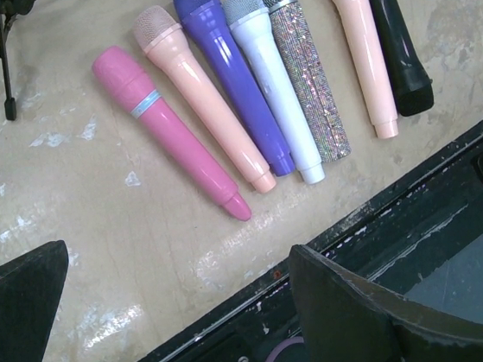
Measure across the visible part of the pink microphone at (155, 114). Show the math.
Actual size ~ 23.3 cm
Endpoints: (102, 53), (245, 219)
Apparent size = sqrt((245 - 102)**2 + (219 - 53)**2) = 219 px
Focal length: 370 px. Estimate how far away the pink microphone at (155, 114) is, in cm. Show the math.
Depth = focal length * actual size / apparent size = 370 * 23.3 / 219 = 39.4 cm
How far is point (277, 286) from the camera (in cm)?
46.1
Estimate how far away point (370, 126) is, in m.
0.489
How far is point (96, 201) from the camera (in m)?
0.406
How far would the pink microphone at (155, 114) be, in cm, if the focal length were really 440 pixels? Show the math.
Depth = focal length * actual size / apparent size = 440 * 23.3 / 219 = 46.8 cm
